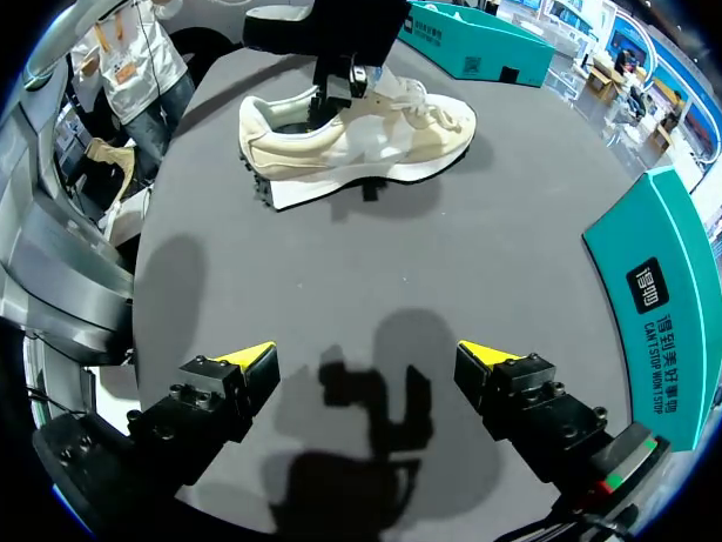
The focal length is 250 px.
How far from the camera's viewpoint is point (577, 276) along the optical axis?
0.219 metres

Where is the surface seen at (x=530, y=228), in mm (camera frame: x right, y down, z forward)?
(202, -48, 245)

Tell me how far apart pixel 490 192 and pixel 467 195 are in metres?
0.034

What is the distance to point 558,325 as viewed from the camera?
0.202 m

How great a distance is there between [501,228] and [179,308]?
0.382 m

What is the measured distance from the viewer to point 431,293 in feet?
0.741

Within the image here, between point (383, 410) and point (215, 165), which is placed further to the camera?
point (215, 165)

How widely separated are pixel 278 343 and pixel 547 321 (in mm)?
272

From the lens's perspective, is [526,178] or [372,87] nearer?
[372,87]

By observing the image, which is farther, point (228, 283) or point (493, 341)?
point (228, 283)

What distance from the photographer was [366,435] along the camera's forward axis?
18.1cm

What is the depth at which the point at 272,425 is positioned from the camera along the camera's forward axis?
0.609ft

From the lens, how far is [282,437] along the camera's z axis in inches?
7.12

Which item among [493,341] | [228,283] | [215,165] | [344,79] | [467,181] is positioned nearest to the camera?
[344,79]

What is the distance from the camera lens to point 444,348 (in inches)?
8.12

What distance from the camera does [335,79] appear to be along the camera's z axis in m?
0.164

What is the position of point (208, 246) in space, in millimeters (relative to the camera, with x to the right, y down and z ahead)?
(-183, -27, 257)

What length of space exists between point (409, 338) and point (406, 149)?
0.188 metres

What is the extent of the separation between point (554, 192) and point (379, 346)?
0.320m

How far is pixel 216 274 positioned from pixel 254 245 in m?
0.055

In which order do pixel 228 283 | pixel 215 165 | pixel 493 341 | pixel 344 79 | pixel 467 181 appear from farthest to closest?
1. pixel 215 165
2. pixel 467 181
3. pixel 228 283
4. pixel 493 341
5. pixel 344 79

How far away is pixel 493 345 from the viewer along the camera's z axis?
203mm

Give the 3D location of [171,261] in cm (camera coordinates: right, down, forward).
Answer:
(-24.3, -0.8, 25.3)
